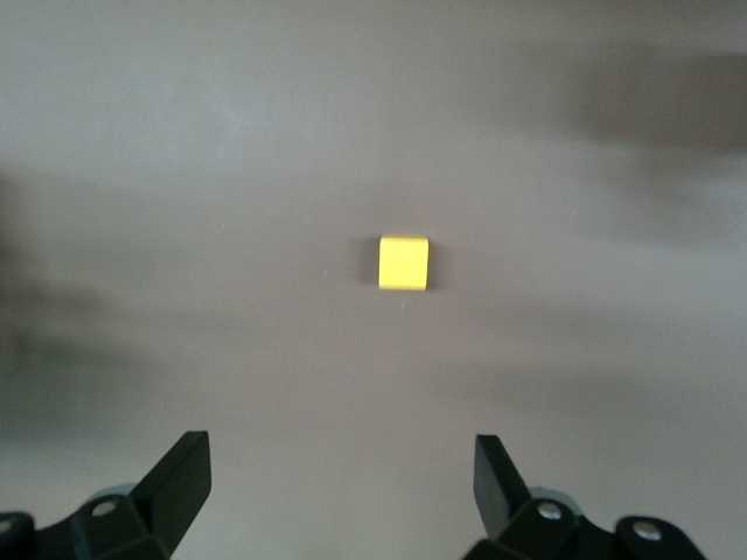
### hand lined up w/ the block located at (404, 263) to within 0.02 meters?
no

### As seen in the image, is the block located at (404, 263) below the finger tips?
no

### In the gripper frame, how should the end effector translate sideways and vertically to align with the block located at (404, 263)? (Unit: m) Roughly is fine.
0.04 meters right and 0.04 meters up

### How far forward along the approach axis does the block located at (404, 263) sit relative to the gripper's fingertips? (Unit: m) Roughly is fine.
around 0.32 meters

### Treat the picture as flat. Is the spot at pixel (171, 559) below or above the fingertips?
below

